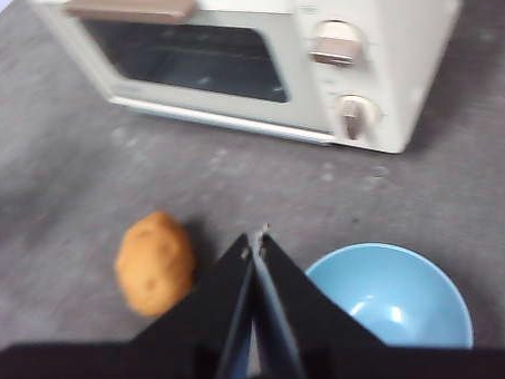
Input: The potato, left or right of the fingertips, and how much (centimeters)?
Output: 8.2 left
Input: how much further does the gripper need to advance to be level with the blue bowl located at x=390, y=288
Give it in centimeters. Number only.
Output: 19.8
Input: Vertical misalignment, gripper frame, to the potato: how much and which way (centimeters)?
Output: 16.6 down
Input: How much further along its pointing direction must the tool tip go to reach the level of the potato (centimeters)? Number only.
Output: 23.9
Input: How far to the left or right of where the gripper is pointing is the beige bar handle (centimeters)?
Output: 11.4 left
Input: Give me the in-plane correction for aiming the gripper at the blue bowl. Give it in centimeters.
Output: 10.3 right, 16.0 down
